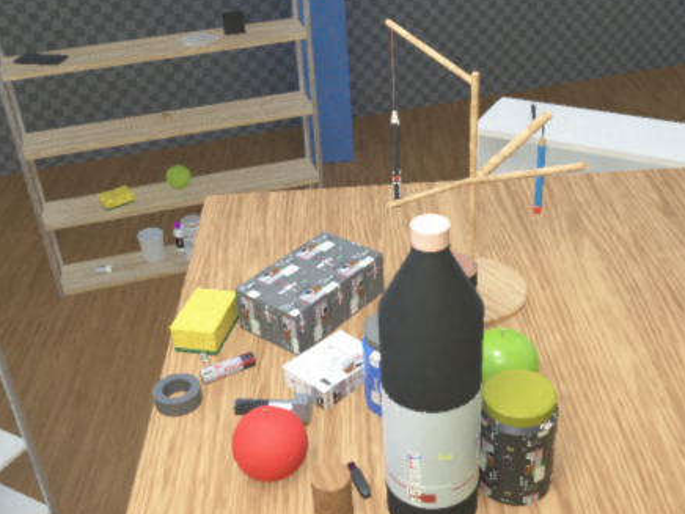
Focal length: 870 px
<question>Is the cylinder at pixel (332,497) less than 510 millimeters away from where the picture was taken?
A: No
B: Yes</question>
<answer>A: No</answer>
<question>Relative to the camera, is the box at pixel (327,370) nearer than the bottle at pixel (431,385)?
A: Yes
B: No</question>
<answer>B: No</answer>
<question>What's the depth to the battery at pixel (227,368)?
A: 1006 millimeters
B: 500 millimeters
C: 2025 millimeters</question>
<answer>A: 1006 millimeters</answer>
<question>Measure how far the box at pixel (327,370) and the cylinder at pixel (332,497) are from each other.
A: 358 millimeters
B: 212 millimeters</question>
<answer>B: 212 millimeters</answer>
<question>Work out how far the surface at (134,120) is from the camera's viewpoint.
A: 1440 millimeters
B: 5059 millimeters
C: 2699 millimeters
D: 768 millimeters</question>
<answer>C: 2699 millimeters</answer>
